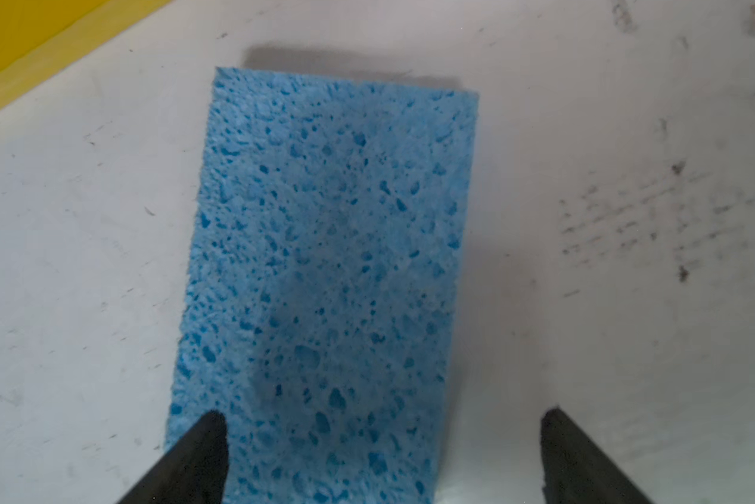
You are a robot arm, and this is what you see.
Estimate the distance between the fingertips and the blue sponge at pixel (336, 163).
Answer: 6.1 centimeters
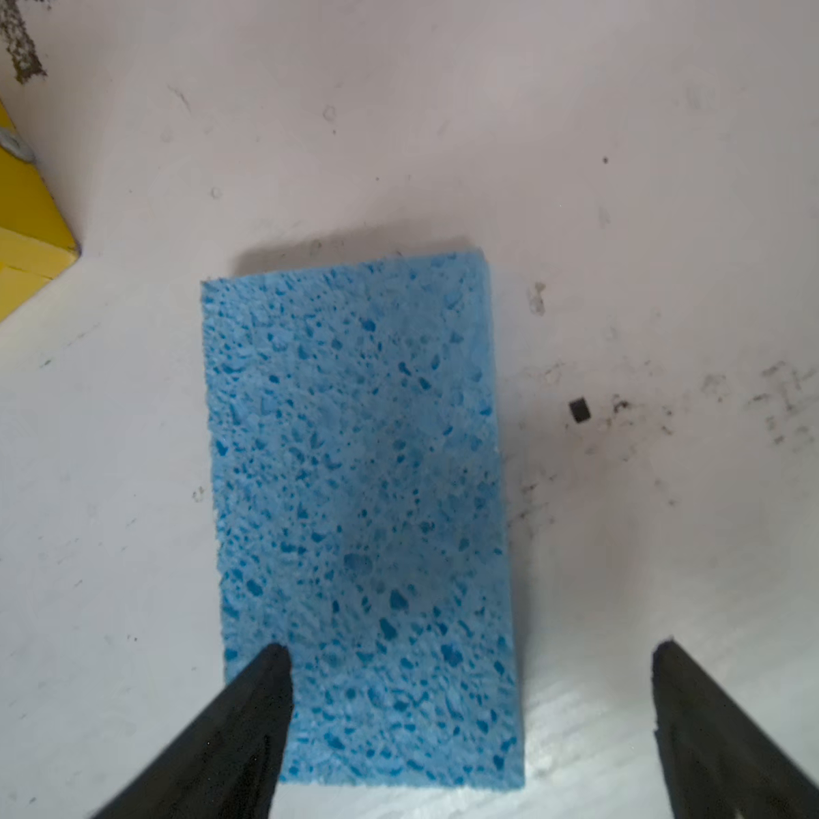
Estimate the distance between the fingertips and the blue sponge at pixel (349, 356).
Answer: 6.8 centimeters
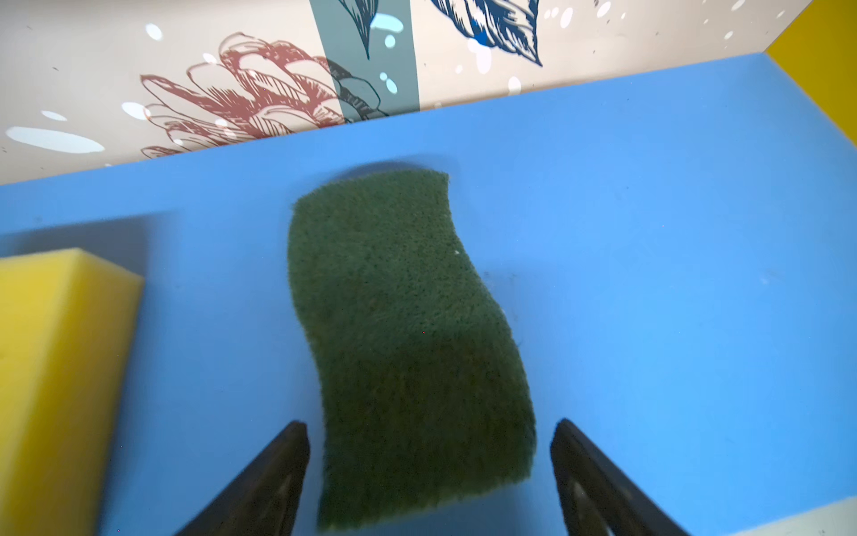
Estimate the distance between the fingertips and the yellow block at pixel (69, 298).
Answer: 13.1 centimeters
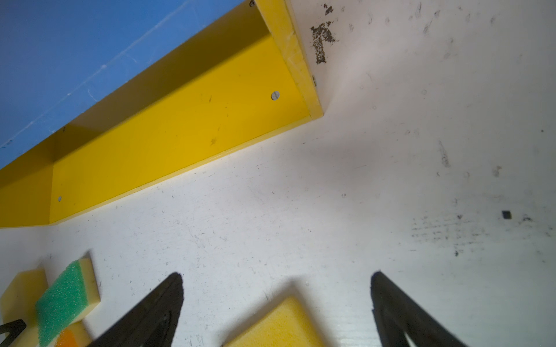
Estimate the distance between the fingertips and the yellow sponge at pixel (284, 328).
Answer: 9.8 centimeters
